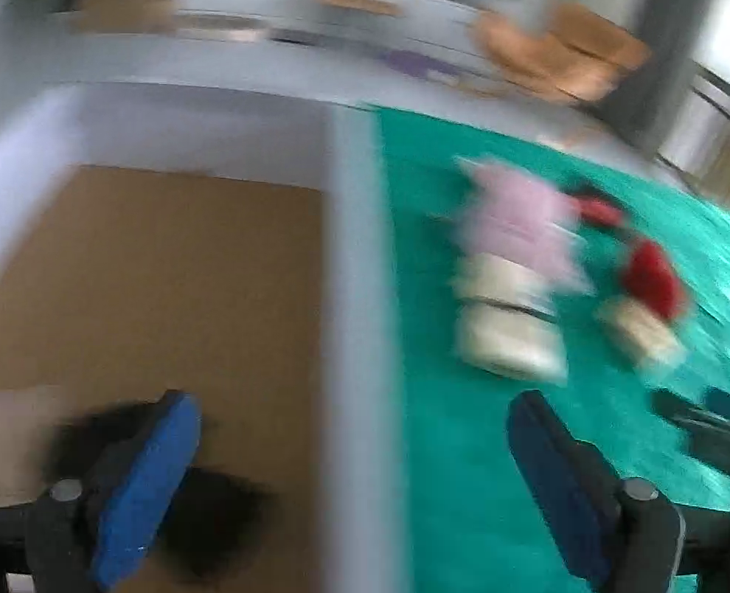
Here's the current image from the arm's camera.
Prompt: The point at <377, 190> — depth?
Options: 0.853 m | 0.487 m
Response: 0.487 m

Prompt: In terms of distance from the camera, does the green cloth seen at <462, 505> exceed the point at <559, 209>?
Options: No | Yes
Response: No

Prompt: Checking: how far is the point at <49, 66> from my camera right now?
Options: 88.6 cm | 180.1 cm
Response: 180.1 cm

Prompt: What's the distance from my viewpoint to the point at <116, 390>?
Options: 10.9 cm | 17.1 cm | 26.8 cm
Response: 26.8 cm

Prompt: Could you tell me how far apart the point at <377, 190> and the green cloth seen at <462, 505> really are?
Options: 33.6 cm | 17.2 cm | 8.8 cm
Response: 33.6 cm

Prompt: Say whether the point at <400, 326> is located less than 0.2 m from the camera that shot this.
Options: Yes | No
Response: No

